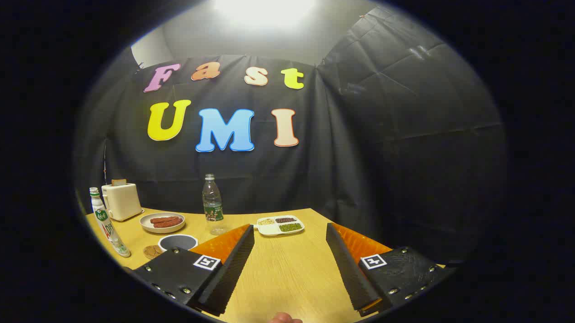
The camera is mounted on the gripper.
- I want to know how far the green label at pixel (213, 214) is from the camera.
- 41.5 centimeters
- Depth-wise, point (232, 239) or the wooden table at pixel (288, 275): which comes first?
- point (232, 239)
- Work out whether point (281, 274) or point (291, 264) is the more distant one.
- point (291, 264)
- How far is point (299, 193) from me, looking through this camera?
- 97.7 centimeters
